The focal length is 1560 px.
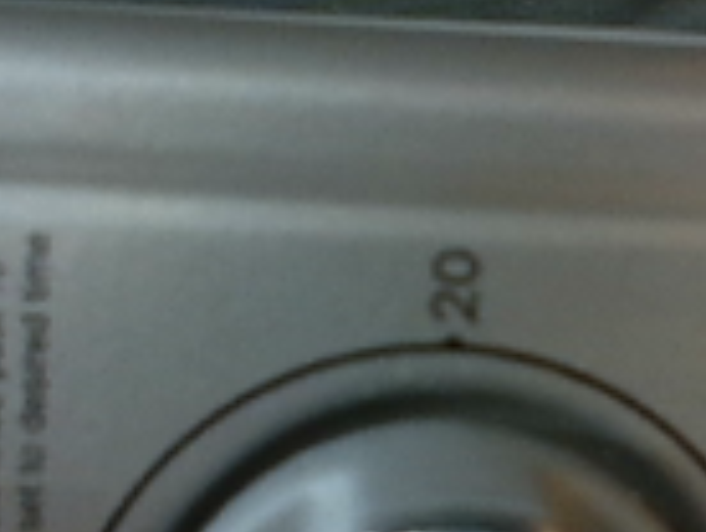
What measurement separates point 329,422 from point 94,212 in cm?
1.8

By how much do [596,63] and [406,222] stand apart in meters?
0.015

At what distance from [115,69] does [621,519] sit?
0.037m

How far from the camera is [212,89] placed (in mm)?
88

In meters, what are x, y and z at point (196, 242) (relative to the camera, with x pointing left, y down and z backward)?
(0.009, -0.001, -0.088)

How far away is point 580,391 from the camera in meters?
0.089

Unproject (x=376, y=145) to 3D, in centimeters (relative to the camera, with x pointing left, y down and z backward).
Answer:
(-0.1, -0.7, -8.8)

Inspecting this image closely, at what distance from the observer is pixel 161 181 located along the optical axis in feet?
0.287

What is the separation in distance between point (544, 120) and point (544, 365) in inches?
0.55

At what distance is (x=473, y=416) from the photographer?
0.088m

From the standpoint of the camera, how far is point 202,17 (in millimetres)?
93

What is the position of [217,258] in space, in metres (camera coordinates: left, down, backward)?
(0.008, 0.000, -0.088)

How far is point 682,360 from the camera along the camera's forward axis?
0.089 metres

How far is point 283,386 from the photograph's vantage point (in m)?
0.088

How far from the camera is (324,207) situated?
0.287 ft

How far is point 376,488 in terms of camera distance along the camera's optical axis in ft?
0.278

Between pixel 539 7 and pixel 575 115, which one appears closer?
pixel 575 115

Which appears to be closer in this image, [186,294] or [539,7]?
[186,294]
